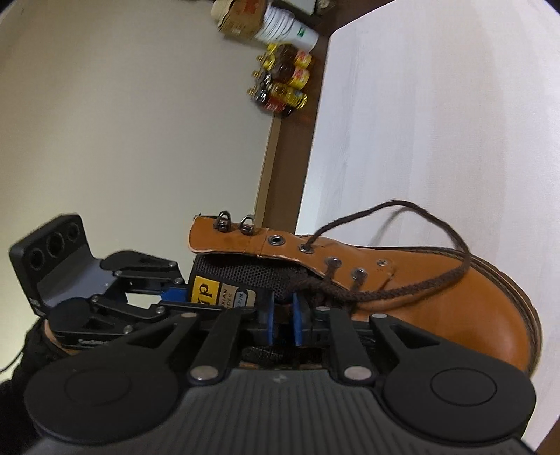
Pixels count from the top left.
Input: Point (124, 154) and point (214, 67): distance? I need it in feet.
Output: Around 2.9ft, point to point.
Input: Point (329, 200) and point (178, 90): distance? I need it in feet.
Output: Around 5.5ft, point to point.
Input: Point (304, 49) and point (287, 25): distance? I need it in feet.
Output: Around 0.8ft, point to point.
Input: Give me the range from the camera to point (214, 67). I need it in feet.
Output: Point (214, 67) sits about 5.0ft away.
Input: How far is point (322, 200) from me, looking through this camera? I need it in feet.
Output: About 1.1ft.
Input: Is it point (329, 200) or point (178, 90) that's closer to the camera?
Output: Should be point (329, 200).
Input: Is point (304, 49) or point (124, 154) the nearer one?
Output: Closer: point (124, 154)
